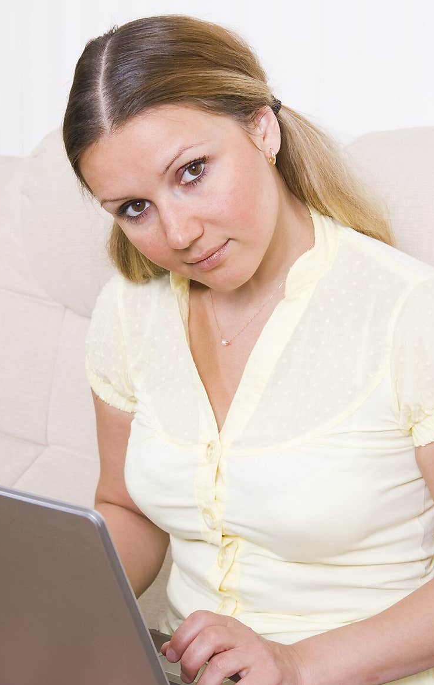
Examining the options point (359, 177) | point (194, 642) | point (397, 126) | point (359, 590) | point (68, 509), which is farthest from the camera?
point (397, 126)

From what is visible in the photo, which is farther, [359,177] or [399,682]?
[359,177]

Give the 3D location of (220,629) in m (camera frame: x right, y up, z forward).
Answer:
(0.00, -0.27, 0.90)

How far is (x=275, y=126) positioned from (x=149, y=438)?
0.41 m

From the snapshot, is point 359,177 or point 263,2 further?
point 263,2

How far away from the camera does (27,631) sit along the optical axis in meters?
0.78

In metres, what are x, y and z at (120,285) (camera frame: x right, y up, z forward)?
(-0.14, 0.08, 1.33)

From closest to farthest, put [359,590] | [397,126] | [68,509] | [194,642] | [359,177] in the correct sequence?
1. [68,509]
2. [194,642]
3. [359,590]
4. [359,177]
5. [397,126]

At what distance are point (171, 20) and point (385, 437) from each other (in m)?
0.51

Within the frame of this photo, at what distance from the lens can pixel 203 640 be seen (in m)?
0.89

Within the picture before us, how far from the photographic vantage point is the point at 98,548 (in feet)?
2.25

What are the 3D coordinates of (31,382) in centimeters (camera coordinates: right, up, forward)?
(-35, -7, 176)

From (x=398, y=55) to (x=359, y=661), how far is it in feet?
3.47

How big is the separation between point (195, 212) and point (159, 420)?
30cm

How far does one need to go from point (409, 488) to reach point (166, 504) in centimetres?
30

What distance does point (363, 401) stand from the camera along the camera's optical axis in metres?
1.02

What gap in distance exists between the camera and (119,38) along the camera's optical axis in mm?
1032

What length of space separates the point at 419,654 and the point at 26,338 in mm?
1040

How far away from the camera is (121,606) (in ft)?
2.33

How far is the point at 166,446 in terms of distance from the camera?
3.77 ft

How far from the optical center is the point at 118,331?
1.30m

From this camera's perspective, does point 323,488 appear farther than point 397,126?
No

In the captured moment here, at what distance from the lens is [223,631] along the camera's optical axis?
90 cm
